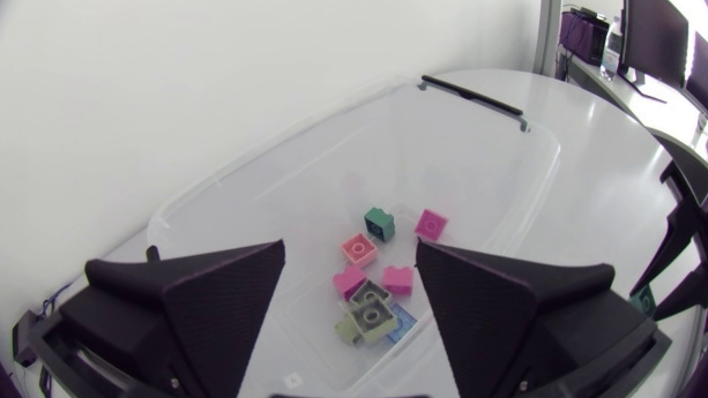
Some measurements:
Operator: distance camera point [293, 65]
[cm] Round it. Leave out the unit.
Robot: 42
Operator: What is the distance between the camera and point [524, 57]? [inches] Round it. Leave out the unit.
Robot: 38
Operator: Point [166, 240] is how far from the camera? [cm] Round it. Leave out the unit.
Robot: 15
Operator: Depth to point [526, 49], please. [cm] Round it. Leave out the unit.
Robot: 94
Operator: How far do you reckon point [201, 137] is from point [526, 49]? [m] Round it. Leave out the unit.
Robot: 1.41
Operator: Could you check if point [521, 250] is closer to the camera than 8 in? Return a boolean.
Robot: False
